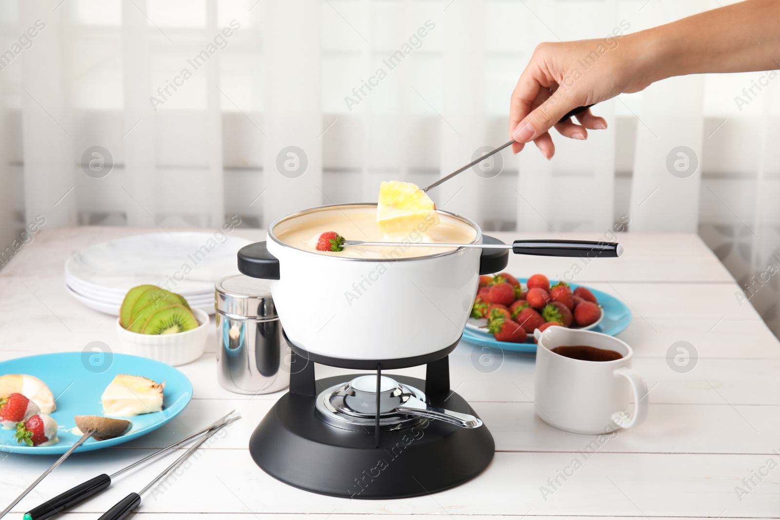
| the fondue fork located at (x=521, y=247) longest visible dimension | 0.21 m |
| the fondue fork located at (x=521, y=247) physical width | 0.01 m |
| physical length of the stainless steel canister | 0.11 m |
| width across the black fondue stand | 0.24 m |
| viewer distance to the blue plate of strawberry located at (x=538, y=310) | 1.20 m |
